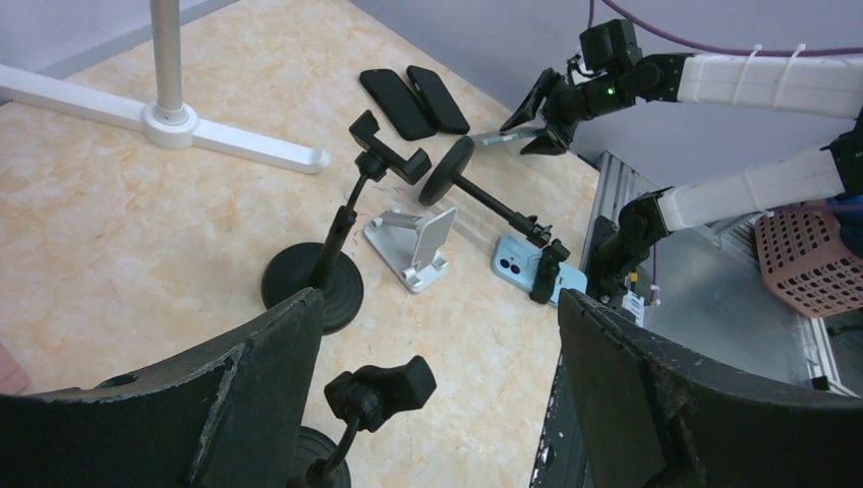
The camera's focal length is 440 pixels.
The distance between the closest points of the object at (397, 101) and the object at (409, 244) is 0.179 metres.
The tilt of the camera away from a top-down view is 40 deg.
